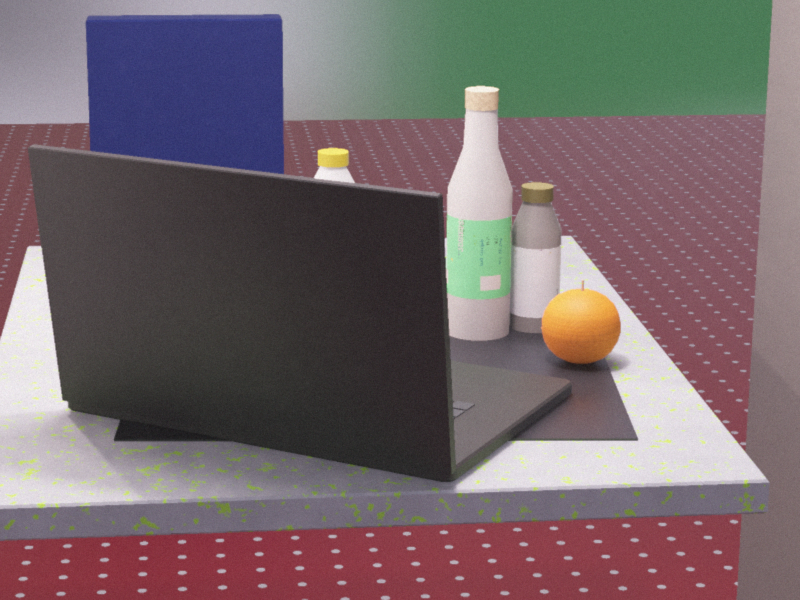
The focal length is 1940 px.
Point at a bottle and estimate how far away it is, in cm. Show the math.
Position in the image: (534, 258)
Edge pixels: (534, 332), (537, 183)
Apparent size = √((537 - 534)² + (332 - 183)²) = 149 px
Actual size ≈ 14.1 cm
Distance from the camera = focal length · actual size / apparent size = 1940 · 14.1 / 149 = 183.6 cm
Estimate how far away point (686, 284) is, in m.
4.42
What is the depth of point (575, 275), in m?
2.04
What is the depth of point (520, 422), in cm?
155.9
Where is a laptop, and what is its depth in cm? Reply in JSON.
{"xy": [267, 313], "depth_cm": 147.3}
